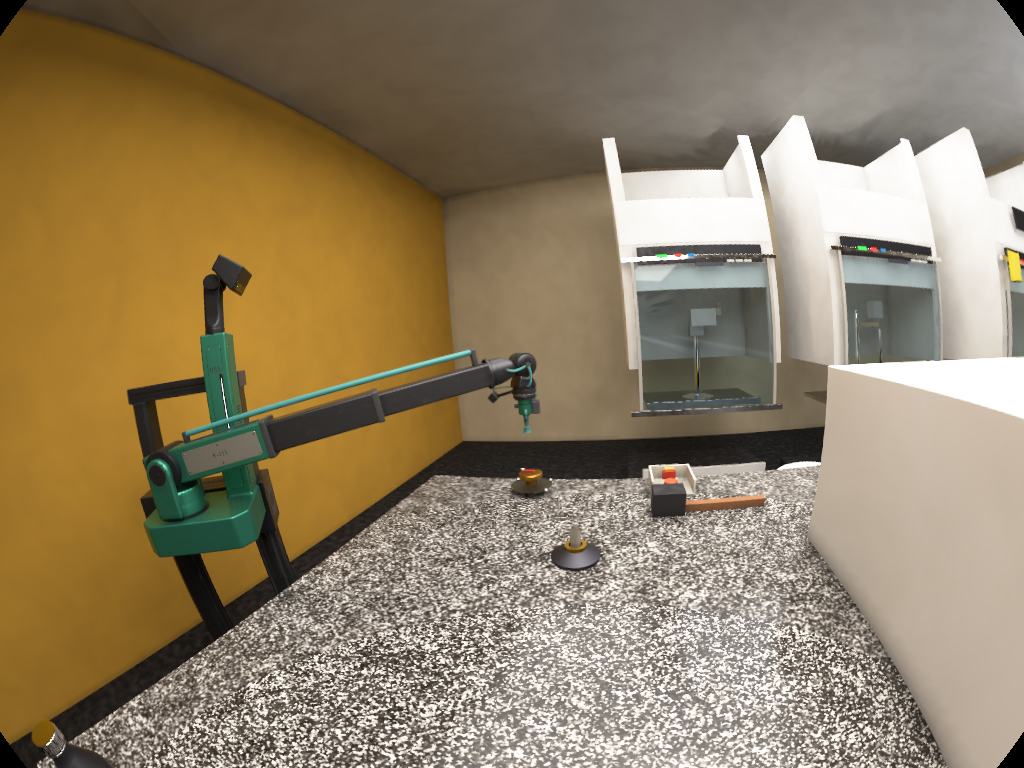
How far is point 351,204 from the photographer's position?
272.3 cm

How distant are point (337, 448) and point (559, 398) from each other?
2.633 metres

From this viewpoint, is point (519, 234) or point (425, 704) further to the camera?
point (519, 234)

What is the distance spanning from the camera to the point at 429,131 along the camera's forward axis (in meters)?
2.705

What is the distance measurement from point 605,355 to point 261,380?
11.323 ft

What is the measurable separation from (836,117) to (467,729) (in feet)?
14.398

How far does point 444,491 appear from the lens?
3.567 feet

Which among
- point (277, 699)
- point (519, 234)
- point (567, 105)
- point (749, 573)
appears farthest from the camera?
point (519, 234)

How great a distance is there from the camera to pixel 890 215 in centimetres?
150.3

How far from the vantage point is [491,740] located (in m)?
0.290

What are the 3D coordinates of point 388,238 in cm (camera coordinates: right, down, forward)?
(-119.5, -140.8, 329.0)

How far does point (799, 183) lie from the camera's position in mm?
1878

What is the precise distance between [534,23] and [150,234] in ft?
7.903

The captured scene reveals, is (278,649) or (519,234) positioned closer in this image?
(278,649)

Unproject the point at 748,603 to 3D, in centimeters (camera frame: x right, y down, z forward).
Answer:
(38.4, 35.7, 44.7)

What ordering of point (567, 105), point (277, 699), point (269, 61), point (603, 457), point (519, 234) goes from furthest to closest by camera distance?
point (519, 234) > point (603, 457) > point (567, 105) > point (269, 61) > point (277, 699)

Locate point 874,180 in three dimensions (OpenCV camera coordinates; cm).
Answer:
(337.7, -189.6, 190.2)

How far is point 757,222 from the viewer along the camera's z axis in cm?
219.3

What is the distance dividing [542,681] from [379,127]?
3.504 meters

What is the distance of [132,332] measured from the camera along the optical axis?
3.576ft

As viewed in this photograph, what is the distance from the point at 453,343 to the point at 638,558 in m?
4.222

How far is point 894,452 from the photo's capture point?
0.318 m

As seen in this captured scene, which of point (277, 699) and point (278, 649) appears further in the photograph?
point (278, 649)
